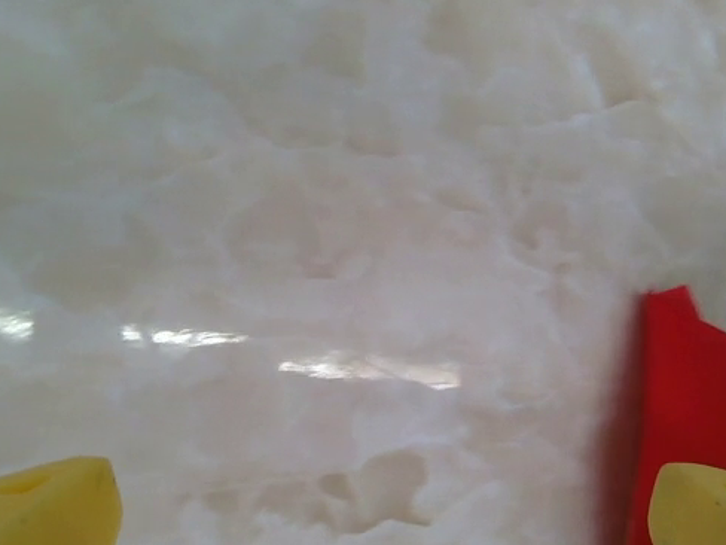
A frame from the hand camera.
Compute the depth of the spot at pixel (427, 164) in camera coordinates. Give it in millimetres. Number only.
209
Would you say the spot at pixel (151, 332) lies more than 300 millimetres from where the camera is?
Nope
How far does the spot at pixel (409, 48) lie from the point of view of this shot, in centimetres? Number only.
20.7
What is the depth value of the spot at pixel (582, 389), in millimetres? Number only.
237
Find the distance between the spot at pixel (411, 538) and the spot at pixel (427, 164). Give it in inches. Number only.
5.2
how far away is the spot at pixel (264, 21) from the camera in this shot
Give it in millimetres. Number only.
185
